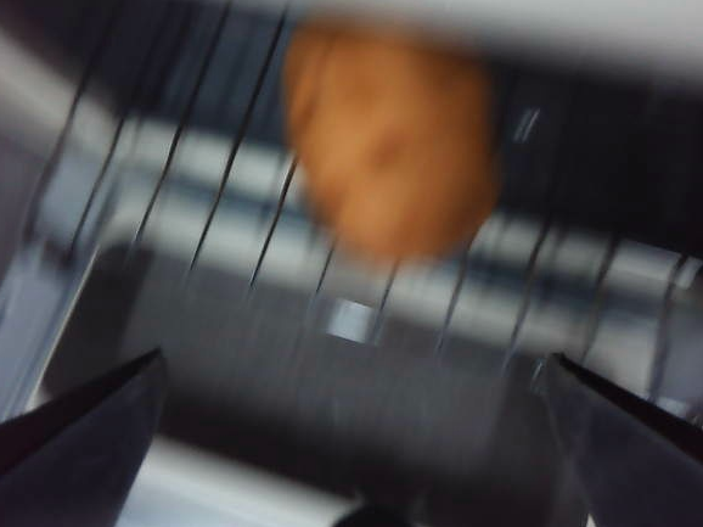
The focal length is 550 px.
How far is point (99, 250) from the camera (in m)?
0.282
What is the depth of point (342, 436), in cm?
25.5
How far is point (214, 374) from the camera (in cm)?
26.5
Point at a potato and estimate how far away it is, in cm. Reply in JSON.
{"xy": [392, 151], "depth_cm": 14.8}
